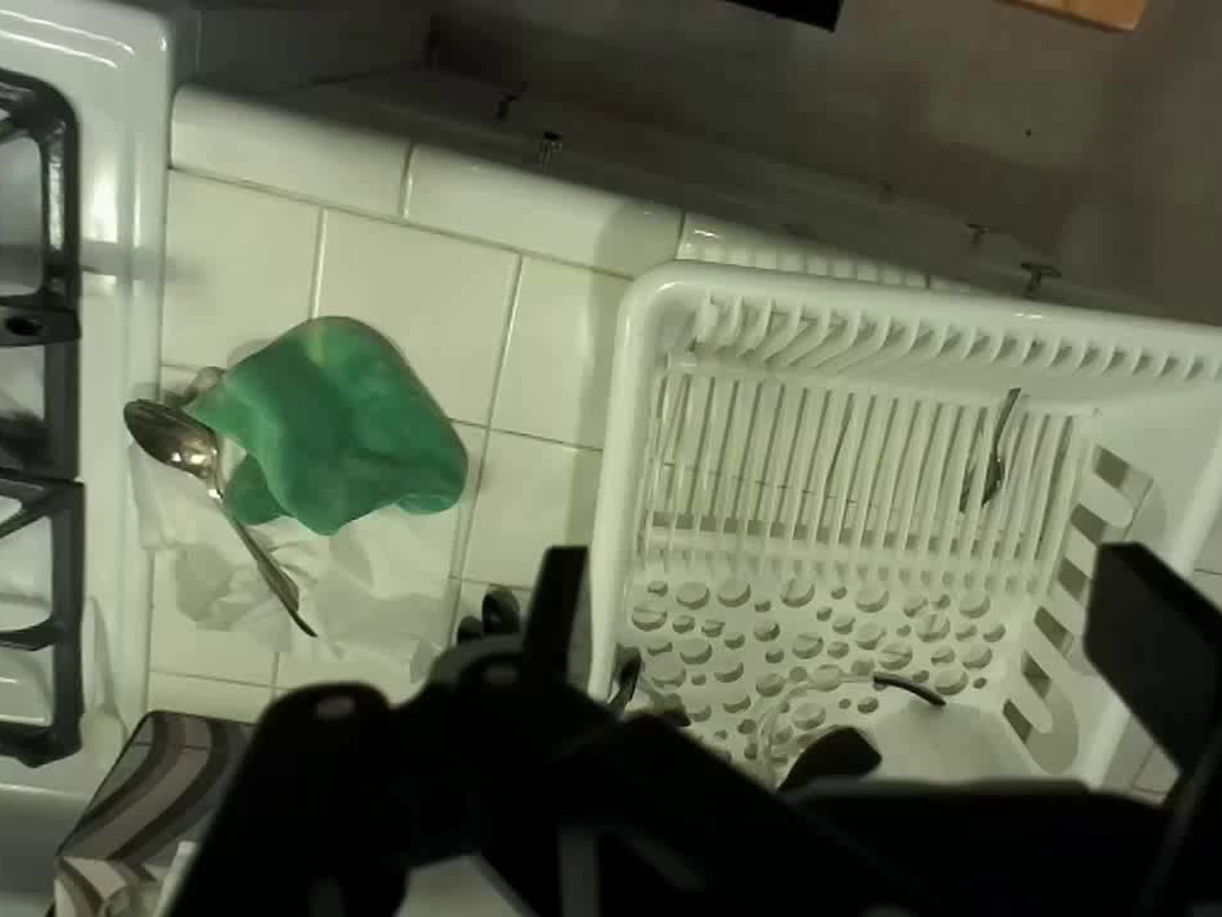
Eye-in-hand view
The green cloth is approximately 13.9 cm in width.
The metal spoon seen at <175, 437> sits 55.0 cm from the camera.
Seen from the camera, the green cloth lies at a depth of 55.5 cm.
